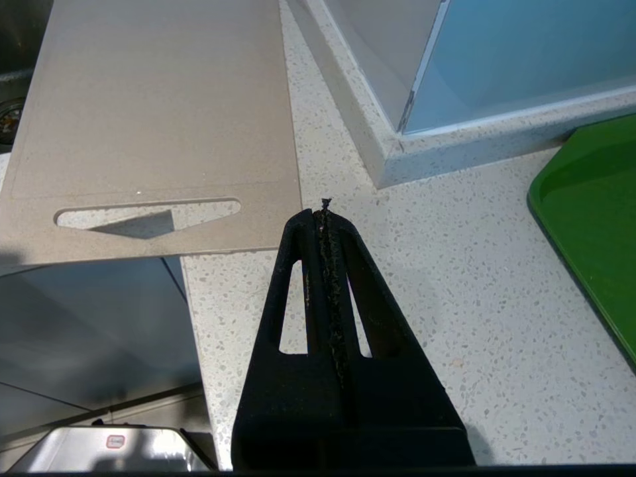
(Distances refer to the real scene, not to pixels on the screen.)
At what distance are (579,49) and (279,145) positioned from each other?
0.224 m

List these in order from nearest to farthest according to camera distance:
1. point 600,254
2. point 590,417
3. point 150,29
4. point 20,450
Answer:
point 590,417
point 600,254
point 150,29
point 20,450

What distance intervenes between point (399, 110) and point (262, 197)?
0.401ft

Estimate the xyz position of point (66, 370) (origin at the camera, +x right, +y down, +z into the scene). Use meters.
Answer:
(-0.362, 0.191, 0.578)

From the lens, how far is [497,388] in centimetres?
29.0

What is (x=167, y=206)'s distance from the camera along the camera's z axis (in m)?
0.329

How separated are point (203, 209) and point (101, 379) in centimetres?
49.1

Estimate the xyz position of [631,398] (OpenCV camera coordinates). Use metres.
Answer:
(0.203, 0.105, 0.296)

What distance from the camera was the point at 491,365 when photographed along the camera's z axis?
29.7 cm

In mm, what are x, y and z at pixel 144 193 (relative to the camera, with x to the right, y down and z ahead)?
(-139, -36, 330)

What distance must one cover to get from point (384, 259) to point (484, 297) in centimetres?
7.6

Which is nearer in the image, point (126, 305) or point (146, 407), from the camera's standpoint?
point (126, 305)

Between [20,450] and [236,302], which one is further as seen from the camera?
[20,450]

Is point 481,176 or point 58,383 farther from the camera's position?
point 58,383

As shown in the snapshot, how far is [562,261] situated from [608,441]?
4.89 inches

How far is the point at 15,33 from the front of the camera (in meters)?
0.626

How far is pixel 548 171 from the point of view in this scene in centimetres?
35.7

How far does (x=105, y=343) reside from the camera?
519 mm

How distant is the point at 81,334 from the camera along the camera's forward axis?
47.5 cm

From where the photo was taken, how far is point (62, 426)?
801 mm

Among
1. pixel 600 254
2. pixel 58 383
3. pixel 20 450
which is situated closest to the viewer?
pixel 600 254

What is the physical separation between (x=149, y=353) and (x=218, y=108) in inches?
15.47

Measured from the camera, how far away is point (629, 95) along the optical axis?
1.224 feet
